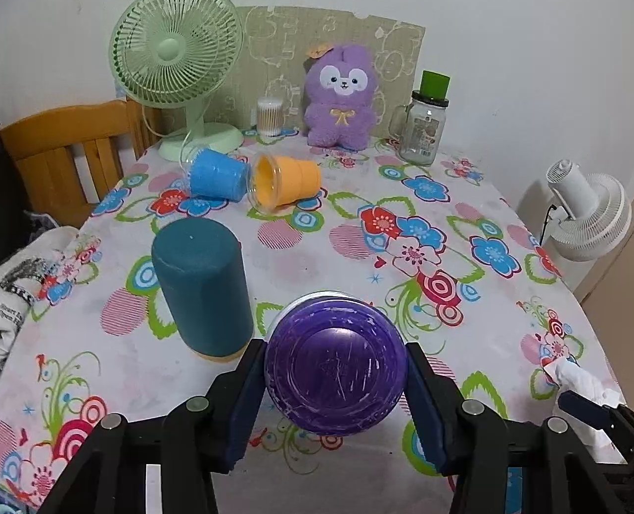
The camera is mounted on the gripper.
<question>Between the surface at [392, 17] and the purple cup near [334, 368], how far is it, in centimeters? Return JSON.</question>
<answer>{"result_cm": 66.7}</answer>
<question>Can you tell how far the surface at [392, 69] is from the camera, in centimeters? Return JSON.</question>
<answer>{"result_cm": 55.1}</answer>
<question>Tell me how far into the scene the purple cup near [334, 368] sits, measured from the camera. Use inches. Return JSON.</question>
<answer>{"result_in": 3.8}</answer>
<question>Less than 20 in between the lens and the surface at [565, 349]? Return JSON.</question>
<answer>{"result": true}</answer>
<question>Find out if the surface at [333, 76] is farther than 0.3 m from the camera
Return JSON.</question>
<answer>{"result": true}</answer>
